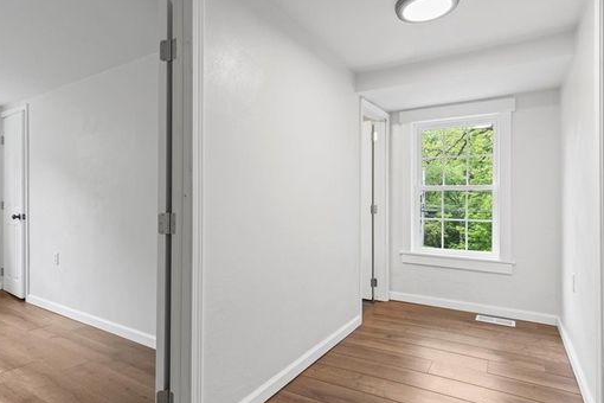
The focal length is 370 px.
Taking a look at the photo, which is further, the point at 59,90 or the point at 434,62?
the point at 59,90

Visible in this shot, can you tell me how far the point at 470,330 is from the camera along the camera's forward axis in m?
3.35

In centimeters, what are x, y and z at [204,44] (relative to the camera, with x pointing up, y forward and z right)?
(75, 173, -47)

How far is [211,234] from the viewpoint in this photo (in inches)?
70.8

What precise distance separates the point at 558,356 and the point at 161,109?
3.26m

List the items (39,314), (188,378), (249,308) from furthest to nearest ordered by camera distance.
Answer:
1. (39,314)
2. (249,308)
3. (188,378)

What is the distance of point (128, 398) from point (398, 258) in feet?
10.00

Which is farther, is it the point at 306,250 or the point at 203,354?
the point at 306,250

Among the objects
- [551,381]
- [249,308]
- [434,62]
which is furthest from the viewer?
[434,62]

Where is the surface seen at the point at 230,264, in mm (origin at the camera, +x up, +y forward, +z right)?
(-332, 1919, -378)

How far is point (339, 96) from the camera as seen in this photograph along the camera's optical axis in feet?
10.2

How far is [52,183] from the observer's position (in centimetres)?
379

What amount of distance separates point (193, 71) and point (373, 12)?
1288mm

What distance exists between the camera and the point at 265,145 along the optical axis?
2.18 m

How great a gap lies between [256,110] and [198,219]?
30.0 inches

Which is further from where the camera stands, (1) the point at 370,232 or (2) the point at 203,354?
(1) the point at 370,232

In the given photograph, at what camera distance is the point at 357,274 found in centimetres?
344

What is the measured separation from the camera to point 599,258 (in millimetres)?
1815

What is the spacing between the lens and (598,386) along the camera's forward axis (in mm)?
1850

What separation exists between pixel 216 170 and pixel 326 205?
1.25 m

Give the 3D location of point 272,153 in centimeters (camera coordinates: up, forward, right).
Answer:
(30, 224, -18)

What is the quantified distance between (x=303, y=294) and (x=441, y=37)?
2.11 meters

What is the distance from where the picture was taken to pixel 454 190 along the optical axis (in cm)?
402
